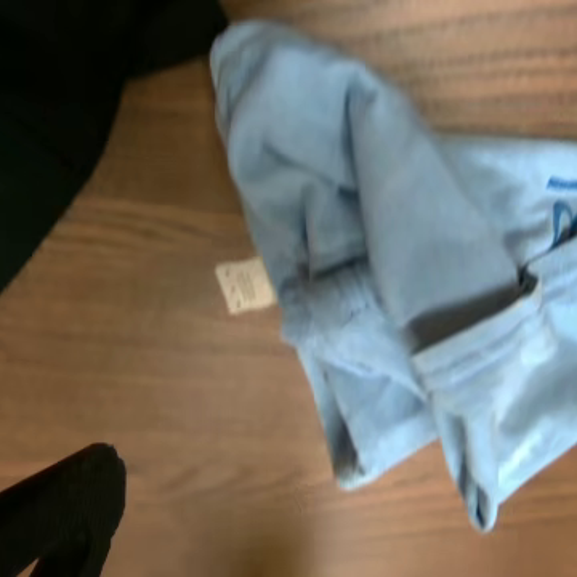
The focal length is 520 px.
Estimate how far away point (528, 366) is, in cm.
21.2
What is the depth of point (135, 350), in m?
0.27
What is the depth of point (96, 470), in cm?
8.7
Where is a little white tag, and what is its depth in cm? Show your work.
Pixel: (242, 278)
Endpoints: (237, 262), (254, 309)
Apparent span = √((254 - 237)² + (309 - 262)²) = 50 px
Real span ≈ 2.5 cm
Distance = focal length × real span / apparent span = 520 × 2.5 / 50 = 26.0 cm
